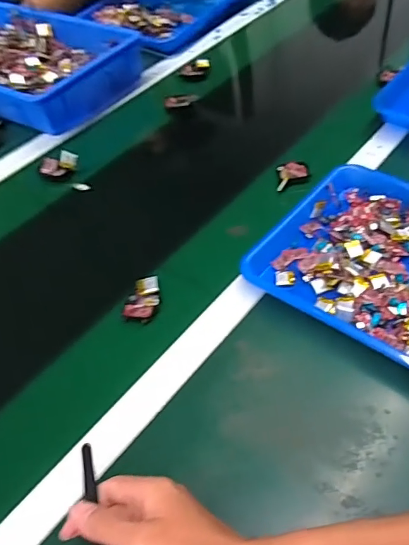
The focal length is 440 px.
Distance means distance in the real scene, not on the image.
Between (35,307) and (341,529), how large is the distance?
3.592 ft

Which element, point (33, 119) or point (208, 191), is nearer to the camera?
point (33, 119)

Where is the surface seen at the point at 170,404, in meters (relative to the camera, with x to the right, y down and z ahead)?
(-0.031, 0.132, 0.428)

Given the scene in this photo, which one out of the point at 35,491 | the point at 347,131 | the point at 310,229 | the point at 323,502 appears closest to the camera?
the point at 323,502

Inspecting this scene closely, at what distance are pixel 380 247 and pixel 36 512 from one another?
1.468 feet

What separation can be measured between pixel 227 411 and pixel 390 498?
17.1 cm

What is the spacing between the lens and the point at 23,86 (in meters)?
0.880

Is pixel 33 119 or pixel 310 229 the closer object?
pixel 310 229

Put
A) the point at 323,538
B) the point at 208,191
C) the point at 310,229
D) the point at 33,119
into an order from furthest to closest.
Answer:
the point at 208,191 > the point at 33,119 > the point at 310,229 > the point at 323,538

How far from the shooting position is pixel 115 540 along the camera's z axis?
28.1cm

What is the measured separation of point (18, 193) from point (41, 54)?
0.357 meters

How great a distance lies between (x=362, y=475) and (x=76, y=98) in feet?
2.291

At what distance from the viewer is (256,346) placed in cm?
45.9

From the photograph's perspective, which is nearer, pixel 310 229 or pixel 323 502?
pixel 323 502

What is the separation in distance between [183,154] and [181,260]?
1.198m

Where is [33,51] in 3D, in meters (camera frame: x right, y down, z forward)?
(-0.284, -0.368, 0.952)

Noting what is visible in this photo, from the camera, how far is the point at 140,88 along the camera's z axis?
881 mm

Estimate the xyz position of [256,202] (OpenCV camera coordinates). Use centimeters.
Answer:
(7.8, -8.9, 63.4)

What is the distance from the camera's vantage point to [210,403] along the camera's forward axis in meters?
0.422

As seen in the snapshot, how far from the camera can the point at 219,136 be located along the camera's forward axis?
181.0 cm

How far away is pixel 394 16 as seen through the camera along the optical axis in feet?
6.208

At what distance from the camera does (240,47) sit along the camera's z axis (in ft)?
8.303

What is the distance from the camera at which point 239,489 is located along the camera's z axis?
36.4 centimetres
